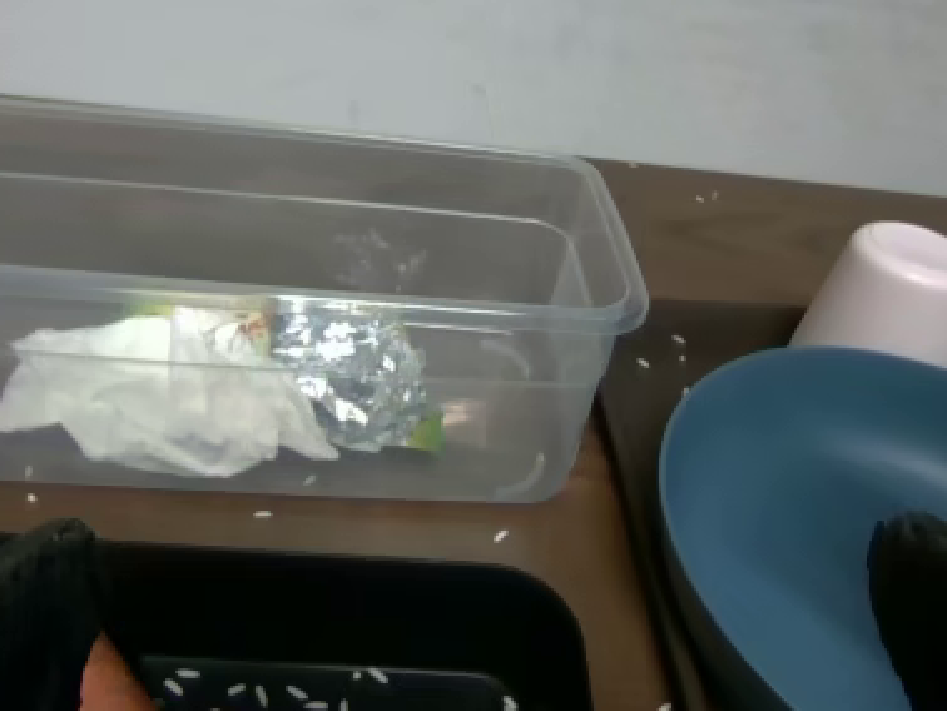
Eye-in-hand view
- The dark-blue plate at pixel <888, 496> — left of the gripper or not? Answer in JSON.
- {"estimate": false}
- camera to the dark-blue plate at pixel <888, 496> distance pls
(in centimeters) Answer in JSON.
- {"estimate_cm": 33.6}
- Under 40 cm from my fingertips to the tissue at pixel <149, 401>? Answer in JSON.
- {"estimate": true}
